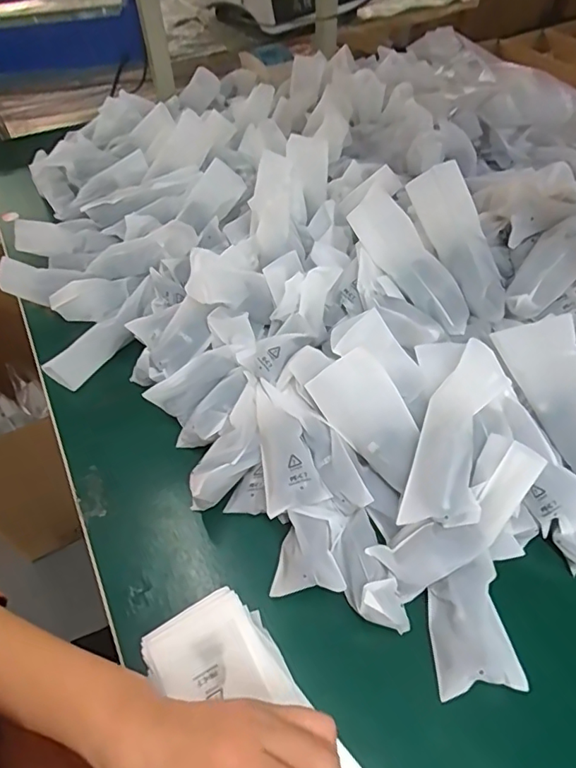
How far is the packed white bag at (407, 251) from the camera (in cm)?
47.9
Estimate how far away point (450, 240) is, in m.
0.47
